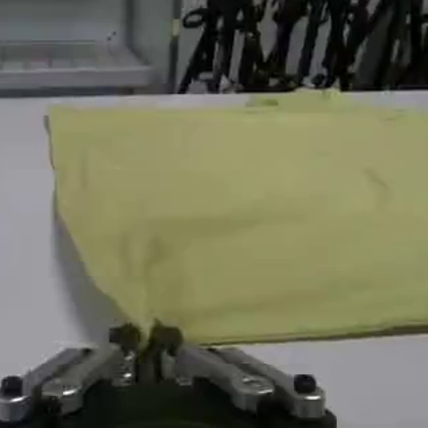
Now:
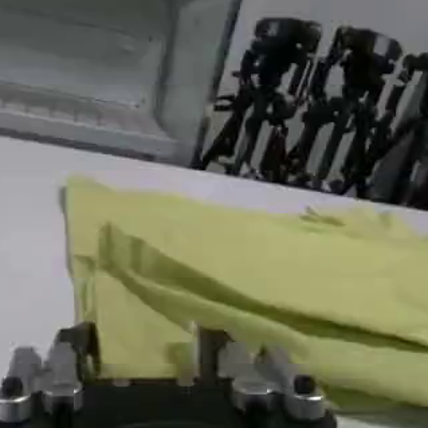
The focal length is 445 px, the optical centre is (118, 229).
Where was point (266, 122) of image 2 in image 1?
[237, 30]
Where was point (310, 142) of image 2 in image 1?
[286, 42]
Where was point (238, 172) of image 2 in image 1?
[218, 86]
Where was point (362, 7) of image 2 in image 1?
out of view
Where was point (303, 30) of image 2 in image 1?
out of view
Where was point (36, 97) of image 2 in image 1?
[8, 50]
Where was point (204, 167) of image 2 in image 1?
[185, 87]
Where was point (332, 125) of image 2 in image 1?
[305, 19]
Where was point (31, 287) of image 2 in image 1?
[27, 225]
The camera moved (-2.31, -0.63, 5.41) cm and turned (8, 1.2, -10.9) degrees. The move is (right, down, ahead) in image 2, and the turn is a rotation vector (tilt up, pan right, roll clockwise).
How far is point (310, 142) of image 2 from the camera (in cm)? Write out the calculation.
In image 1: (286, 42)
Lens distortion: small
Corrected for the turn = (286, 42) rotated by (-8, -1.2, 10.9) degrees = (294, 144)
Parallax in x = 294 - 310 = -16 px
Pixels from centre = 294 - 118 = 176 px
Depth = (focal length * move right - pixels from centre * move ahead) / parallax = (445 * (-2.31) - 176 * 5.41) / (-16) = (-1027.95 - 952.16) / (-16) = -1980.11 / (-16) = 123.8 cm
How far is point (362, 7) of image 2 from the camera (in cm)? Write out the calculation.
In image 1: out of view, so can't triangulate
Estimated depth ≈ 155.1 cm
